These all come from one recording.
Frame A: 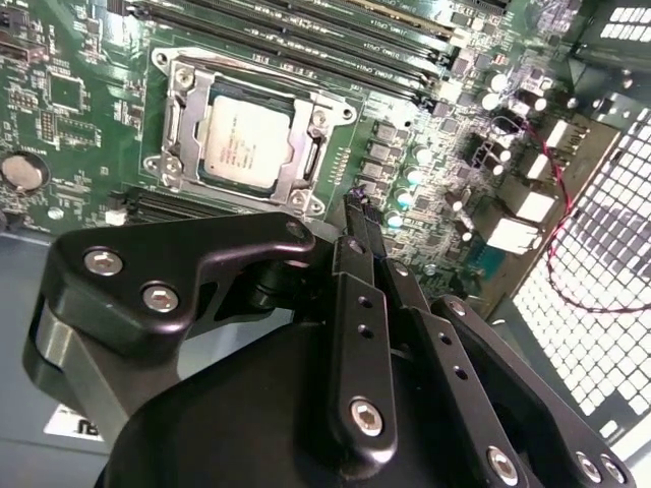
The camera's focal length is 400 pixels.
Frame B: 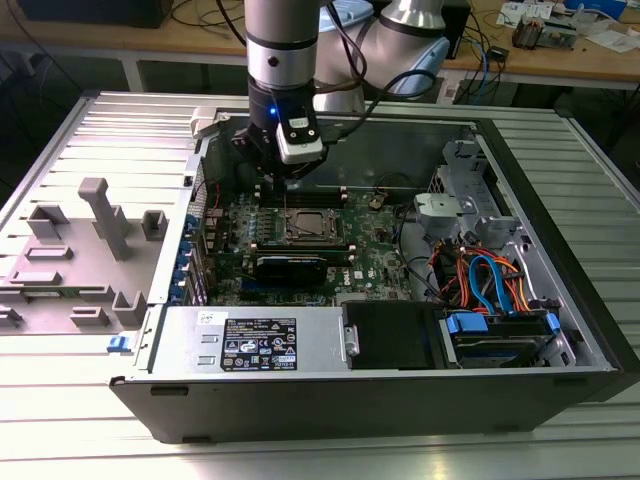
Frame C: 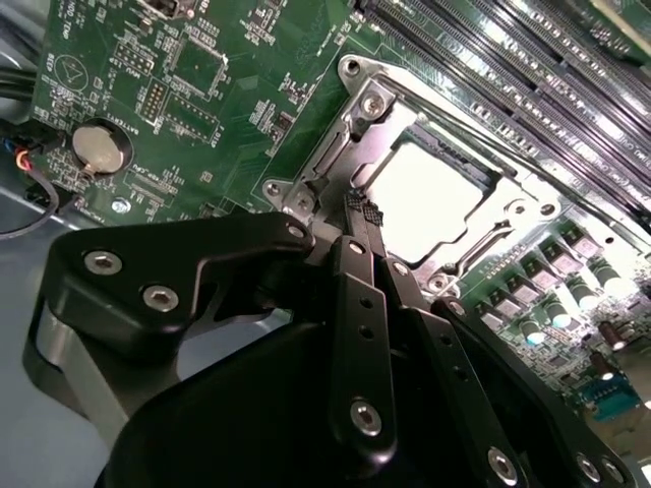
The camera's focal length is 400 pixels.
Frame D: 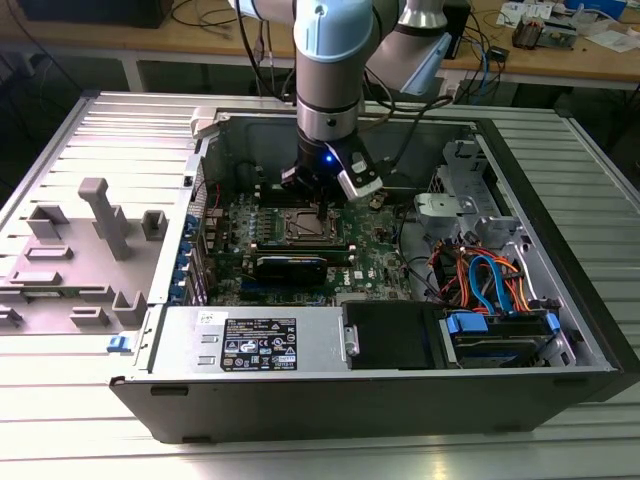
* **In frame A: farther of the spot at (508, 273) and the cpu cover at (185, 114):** the spot at (508, 273)
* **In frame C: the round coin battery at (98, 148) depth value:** 15.5 cm
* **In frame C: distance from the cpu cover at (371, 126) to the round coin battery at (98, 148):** 10.6 cm
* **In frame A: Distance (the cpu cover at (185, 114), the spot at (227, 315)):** 13.3 cm
